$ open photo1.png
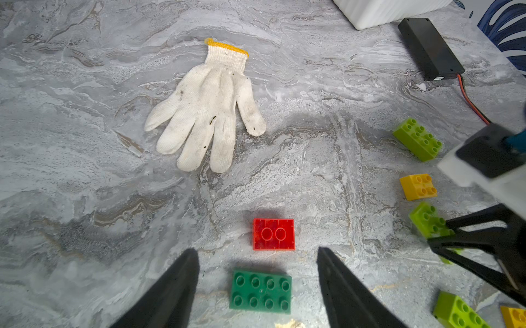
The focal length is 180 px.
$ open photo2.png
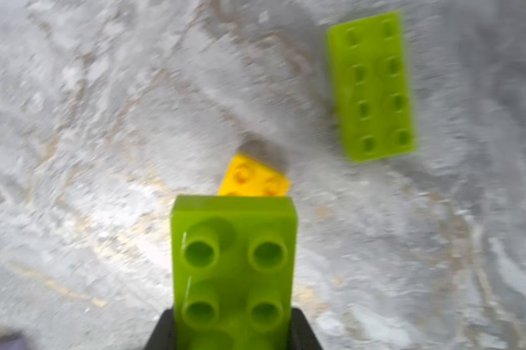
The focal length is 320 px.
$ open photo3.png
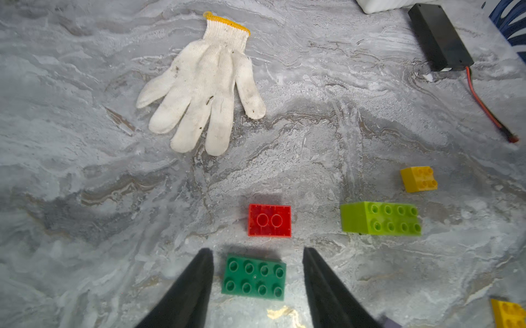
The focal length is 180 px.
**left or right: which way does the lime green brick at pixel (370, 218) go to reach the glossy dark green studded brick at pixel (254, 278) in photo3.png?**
Left

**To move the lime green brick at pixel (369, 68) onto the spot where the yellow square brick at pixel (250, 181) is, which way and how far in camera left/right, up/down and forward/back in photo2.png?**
Left by 5.9 centimeters, down by 5.2 centimeters, forward by 0.2 centimeters

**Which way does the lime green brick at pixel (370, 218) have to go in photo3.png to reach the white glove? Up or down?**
Up

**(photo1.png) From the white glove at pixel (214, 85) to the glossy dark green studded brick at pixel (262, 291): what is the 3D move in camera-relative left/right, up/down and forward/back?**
Right by 7.2 centimeters, down by 23.6 centimeters, back by 9.3 centimeters

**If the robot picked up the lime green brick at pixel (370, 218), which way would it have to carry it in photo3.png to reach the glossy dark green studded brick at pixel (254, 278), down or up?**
Down

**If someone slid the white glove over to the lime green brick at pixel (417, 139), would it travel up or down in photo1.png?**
Down

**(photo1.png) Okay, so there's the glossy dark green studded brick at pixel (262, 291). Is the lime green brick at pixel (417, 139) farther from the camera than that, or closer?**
Farther

